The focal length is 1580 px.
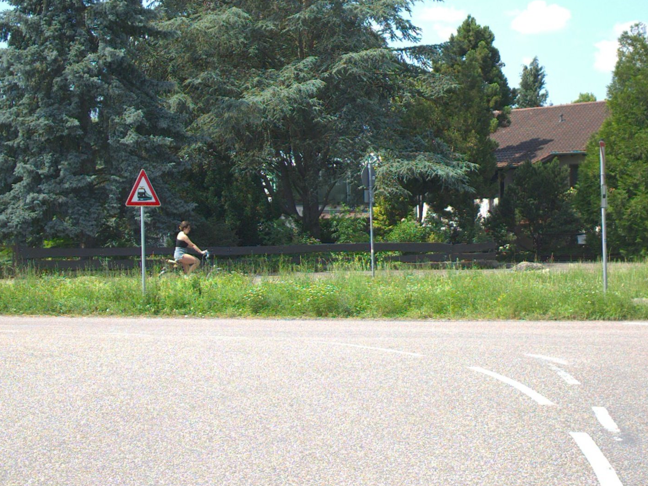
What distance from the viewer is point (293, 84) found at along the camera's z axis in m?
54.5

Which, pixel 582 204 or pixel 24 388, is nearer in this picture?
pixel 24 388

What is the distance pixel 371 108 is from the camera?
56219 millimetres

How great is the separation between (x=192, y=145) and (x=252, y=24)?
190 inches

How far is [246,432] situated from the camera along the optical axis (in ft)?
35.5

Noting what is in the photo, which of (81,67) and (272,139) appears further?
(272,139)

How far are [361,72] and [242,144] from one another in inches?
195

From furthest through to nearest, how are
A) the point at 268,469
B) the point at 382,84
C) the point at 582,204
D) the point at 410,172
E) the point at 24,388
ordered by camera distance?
the point at 582,204 → the point at 382,84 → the point at 410,172 → the point at 24,388 → the point at 268,469

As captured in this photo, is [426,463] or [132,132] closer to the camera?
[426,463]

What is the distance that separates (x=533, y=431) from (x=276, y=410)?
6.85ft

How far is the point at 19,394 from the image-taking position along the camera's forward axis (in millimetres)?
13009

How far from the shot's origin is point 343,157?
206 ft

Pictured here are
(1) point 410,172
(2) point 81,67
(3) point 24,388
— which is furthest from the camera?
(1) point 410,172

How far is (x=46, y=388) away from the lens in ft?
44.2

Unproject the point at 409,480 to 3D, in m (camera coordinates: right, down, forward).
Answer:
(0.48, 1.33, 8.90)

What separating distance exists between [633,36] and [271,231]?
16.1 metres

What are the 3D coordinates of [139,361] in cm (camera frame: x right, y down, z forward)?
(-187, 119, 1596)

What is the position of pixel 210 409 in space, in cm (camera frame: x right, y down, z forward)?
(-86, 125, 1196)

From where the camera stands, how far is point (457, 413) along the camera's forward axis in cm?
1175

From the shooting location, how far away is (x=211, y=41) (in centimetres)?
5569

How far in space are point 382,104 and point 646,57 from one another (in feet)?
36.9

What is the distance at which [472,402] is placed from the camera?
12474 millimetres

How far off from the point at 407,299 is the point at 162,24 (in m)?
30.2
